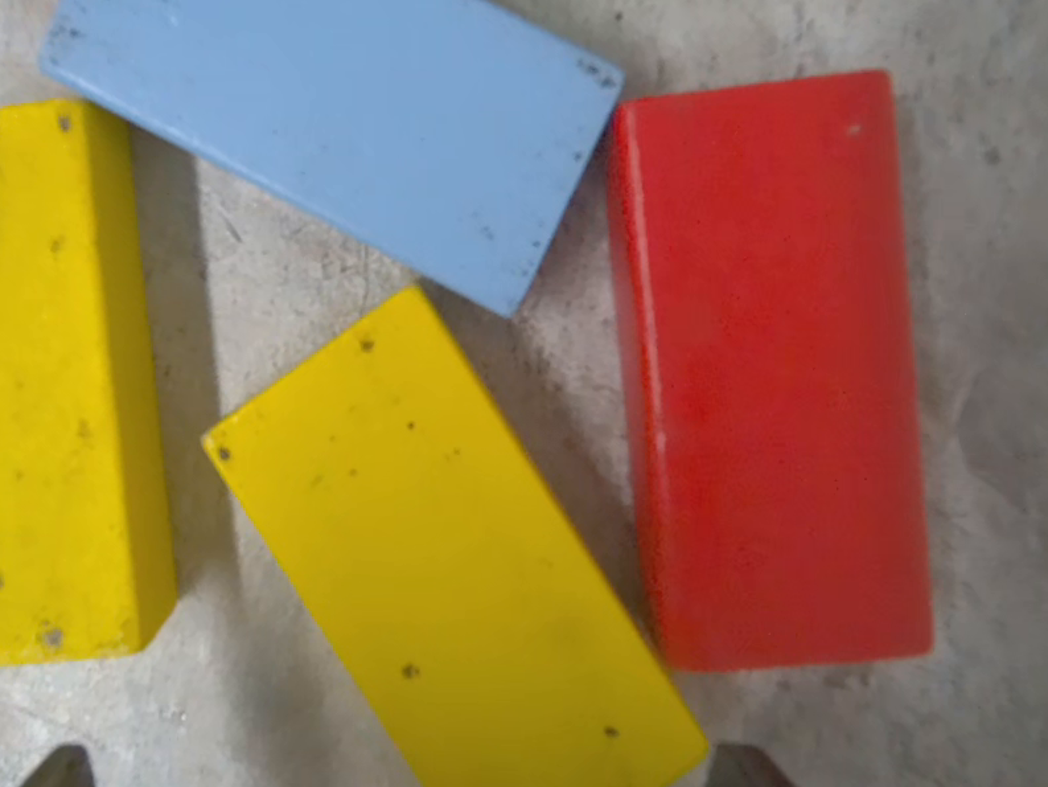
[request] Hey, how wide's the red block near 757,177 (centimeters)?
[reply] ~3.1 centimeters.
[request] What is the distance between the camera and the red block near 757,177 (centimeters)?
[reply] ~9.8 centimeters.
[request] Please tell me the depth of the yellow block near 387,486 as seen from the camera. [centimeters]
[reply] ~10.1 centimeters.
